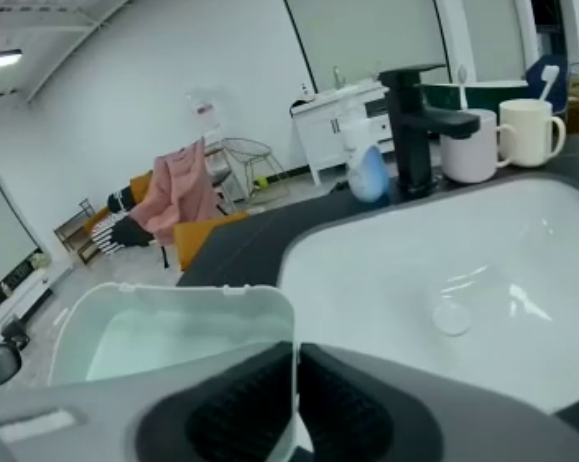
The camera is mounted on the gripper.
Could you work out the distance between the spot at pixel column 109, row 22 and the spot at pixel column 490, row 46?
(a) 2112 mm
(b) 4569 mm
b
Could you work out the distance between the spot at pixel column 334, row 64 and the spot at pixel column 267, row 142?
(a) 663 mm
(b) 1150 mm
b
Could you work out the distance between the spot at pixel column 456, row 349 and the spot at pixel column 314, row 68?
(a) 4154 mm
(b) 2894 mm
b
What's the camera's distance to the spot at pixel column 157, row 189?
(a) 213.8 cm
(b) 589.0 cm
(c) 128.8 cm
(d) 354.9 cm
a
